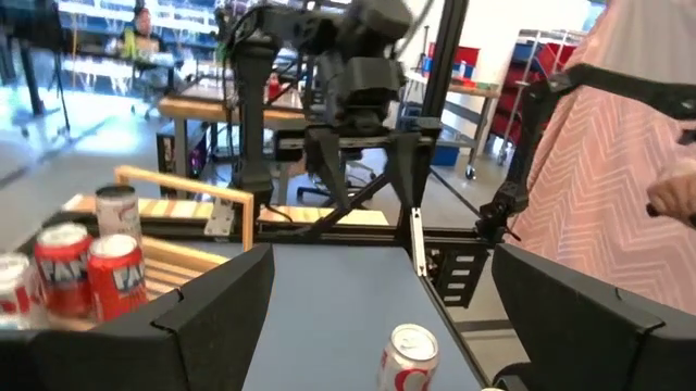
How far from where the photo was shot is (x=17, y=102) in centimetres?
325.4

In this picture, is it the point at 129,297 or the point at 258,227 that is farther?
the point at 258,227

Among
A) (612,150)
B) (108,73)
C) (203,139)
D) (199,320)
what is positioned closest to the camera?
(199,320)

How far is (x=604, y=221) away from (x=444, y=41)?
58.03 inches

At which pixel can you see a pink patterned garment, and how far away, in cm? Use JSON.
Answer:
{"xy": [642, 163], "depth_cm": 149.3}

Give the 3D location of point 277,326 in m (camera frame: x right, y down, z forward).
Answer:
(-0.120, 0.209, 0.569)

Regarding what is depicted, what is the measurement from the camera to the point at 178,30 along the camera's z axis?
3.431 meters

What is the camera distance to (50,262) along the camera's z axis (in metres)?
0.460

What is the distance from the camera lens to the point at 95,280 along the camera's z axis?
0.459m

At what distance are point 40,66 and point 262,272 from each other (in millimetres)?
4400

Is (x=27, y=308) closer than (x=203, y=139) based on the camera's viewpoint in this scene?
Yes

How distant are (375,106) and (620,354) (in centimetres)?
35.9

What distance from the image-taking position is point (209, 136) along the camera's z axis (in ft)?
9.139

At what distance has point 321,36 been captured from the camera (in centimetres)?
42.7

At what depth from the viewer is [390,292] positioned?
699 mm

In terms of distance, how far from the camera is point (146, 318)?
61 millimetres

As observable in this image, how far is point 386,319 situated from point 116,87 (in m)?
4.246

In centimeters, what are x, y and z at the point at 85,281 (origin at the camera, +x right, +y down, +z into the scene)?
(-37.4, 11.9, 48.8)
